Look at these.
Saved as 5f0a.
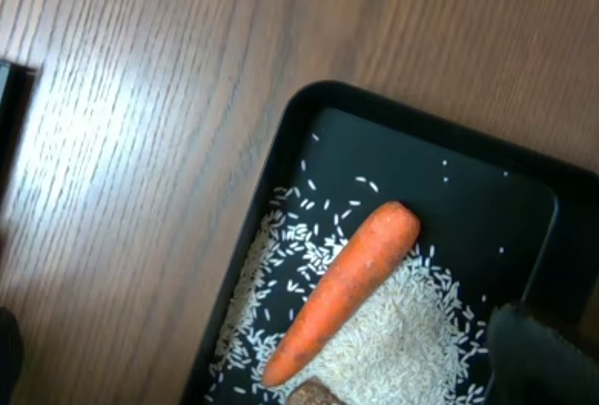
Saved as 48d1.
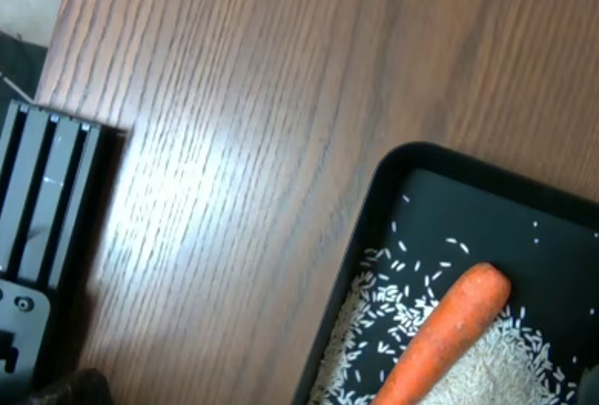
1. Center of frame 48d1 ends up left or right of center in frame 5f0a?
Left.
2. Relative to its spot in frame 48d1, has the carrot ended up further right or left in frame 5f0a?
Left.
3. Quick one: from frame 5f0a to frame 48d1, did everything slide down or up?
Down.
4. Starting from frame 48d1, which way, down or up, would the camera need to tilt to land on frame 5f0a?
Down.
